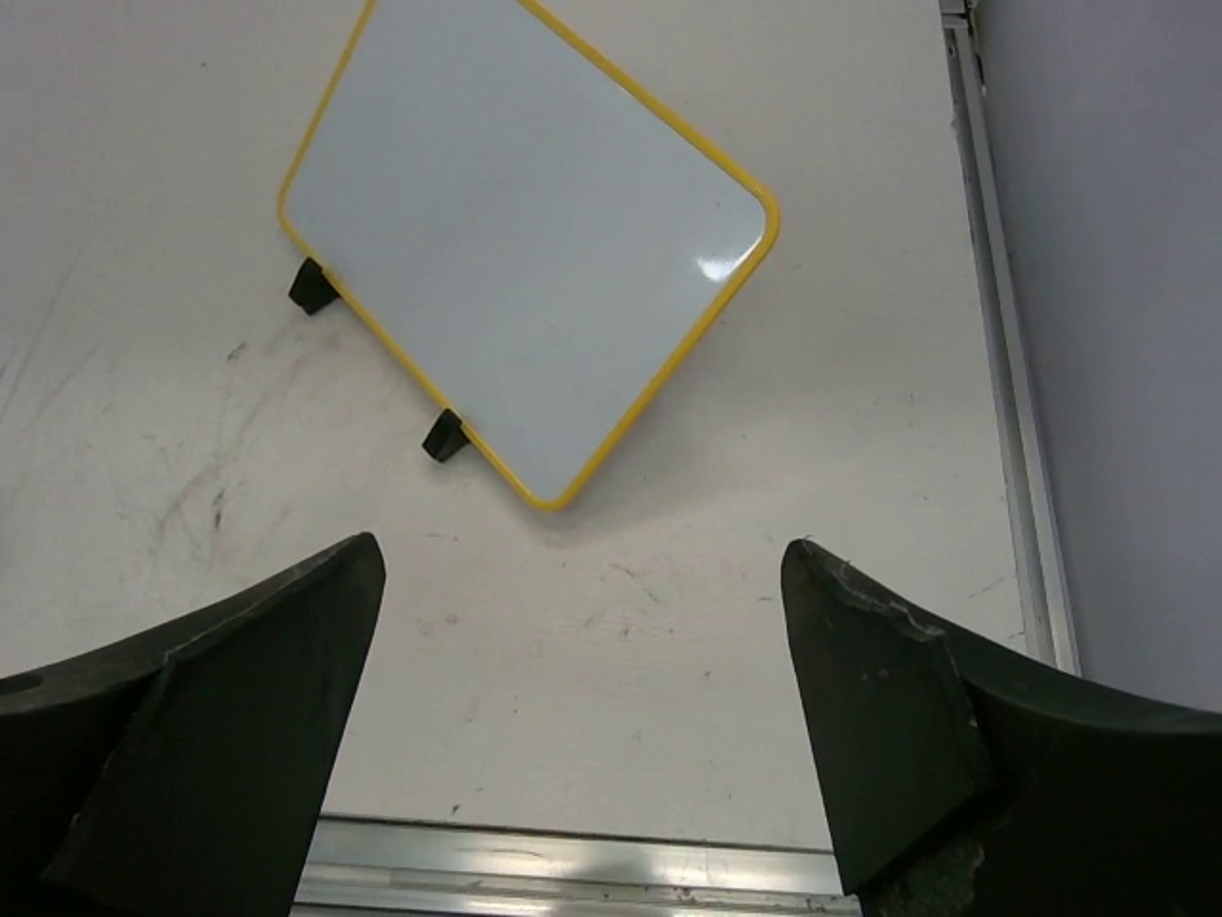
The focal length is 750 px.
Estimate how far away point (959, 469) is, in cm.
46.1
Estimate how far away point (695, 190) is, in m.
0.37
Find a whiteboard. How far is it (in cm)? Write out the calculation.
Location: (524, 224)
Edges: (391, 348), (616, 70)
Size in the image = sqrt((616 - 391)^2 + (348 - 70)^2) = 358 px
Real size ≈ 21.1 cm
Distance from the camera = focal length * real size / size in the image = 750 * 21.1 / 358 = 44.2 cm
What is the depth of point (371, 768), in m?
0.40
